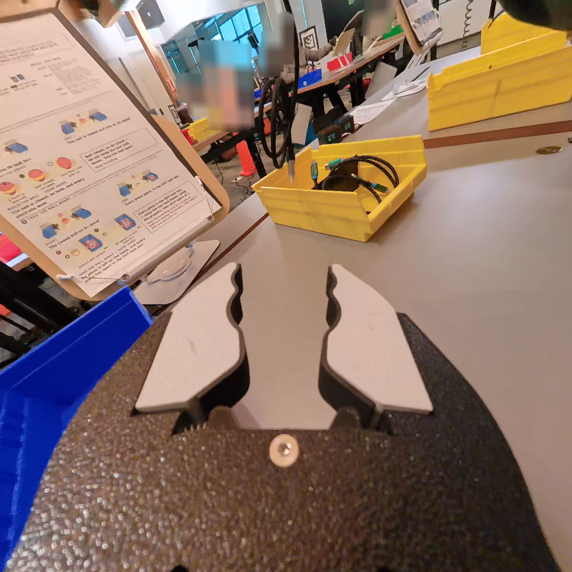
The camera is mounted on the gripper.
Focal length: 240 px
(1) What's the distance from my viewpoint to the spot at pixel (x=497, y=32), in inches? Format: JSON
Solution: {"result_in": 39.5}
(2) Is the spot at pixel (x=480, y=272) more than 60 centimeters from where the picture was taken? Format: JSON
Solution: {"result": false}
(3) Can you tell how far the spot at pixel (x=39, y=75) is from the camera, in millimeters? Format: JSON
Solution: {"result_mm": 403}
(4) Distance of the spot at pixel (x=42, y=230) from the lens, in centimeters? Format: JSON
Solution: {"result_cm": 37.9}
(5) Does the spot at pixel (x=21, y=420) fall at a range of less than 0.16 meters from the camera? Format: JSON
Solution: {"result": false}
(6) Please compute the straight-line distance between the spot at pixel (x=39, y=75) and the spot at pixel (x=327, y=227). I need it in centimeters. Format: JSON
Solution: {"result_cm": 55.4}
